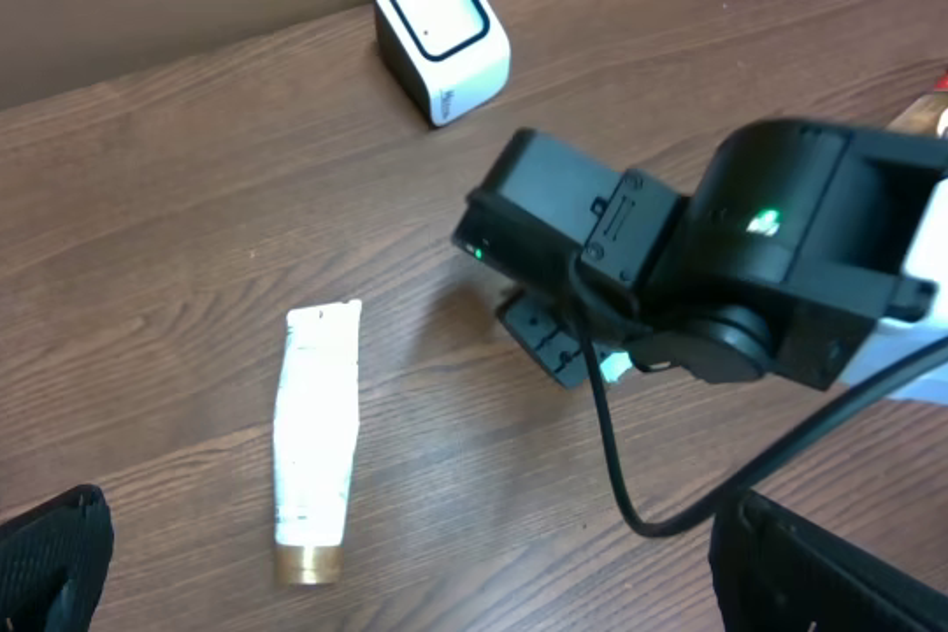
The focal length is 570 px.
Question: What is the depth value of the white tube at column 316, row 397?
Answer: Approx. 447 millimeters

Question: Is the white tube at column 316, row 397 on the left or right of the gripper as seen in the photo?
Answer: Left

